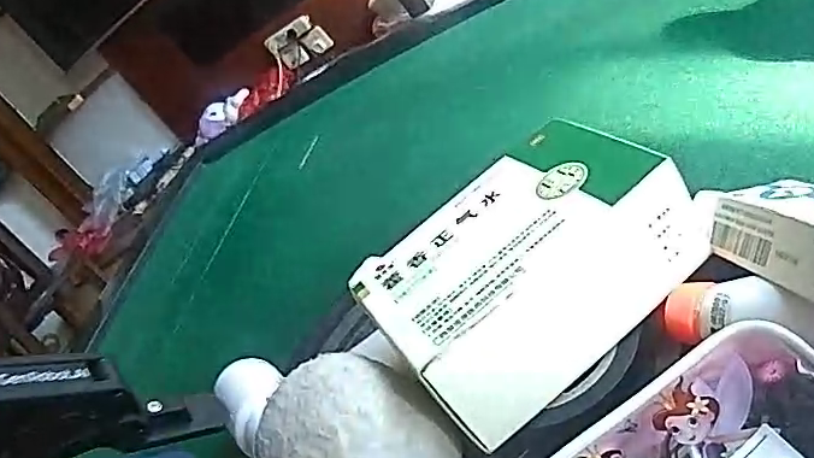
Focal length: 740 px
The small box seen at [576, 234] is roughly 0.100 meters across.
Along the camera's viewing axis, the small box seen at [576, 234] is 0.214 meters out.
